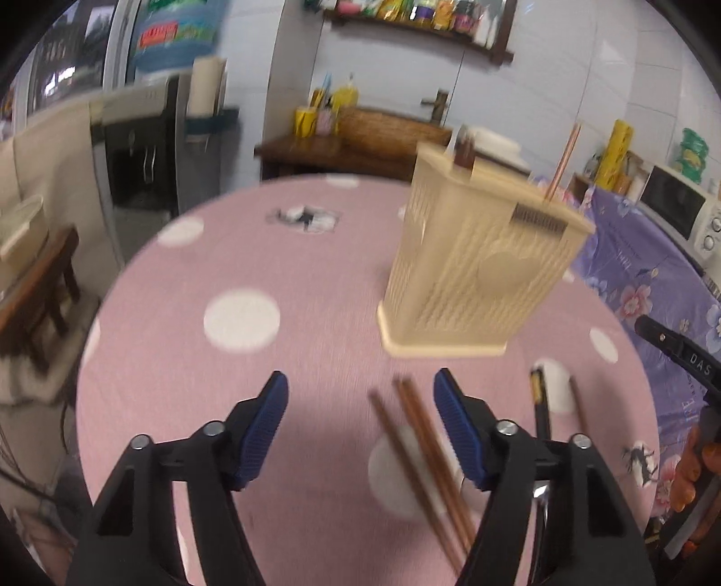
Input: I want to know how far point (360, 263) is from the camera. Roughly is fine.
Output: 32 centimeters
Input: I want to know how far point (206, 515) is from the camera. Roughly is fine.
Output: 4 centimeters
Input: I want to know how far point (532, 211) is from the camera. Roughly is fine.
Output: 14 centimeters
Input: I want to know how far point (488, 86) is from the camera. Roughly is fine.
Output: 79 centimeters
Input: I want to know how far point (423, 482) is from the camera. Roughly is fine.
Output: 15 centimeters
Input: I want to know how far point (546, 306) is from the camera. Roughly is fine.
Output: 34 centimeters
